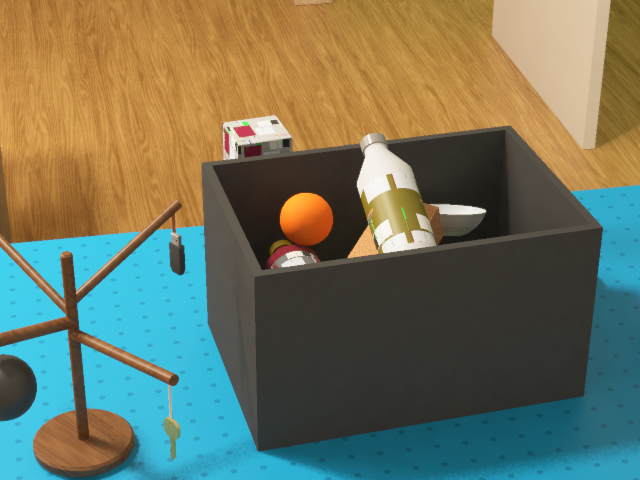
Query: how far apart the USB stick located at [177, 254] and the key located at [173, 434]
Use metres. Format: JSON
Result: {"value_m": 0.22}
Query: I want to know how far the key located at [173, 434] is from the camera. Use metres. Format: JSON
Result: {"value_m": 1.43}
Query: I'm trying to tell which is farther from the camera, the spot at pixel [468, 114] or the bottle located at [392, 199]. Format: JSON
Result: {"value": "spot at pixel [468, 114]"}
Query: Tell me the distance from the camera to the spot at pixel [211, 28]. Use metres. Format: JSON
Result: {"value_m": 4.63}
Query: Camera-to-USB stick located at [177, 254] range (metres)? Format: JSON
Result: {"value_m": 1.57}
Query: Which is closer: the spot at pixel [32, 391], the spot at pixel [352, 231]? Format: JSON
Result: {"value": "spot at pixel [32, 391]"}
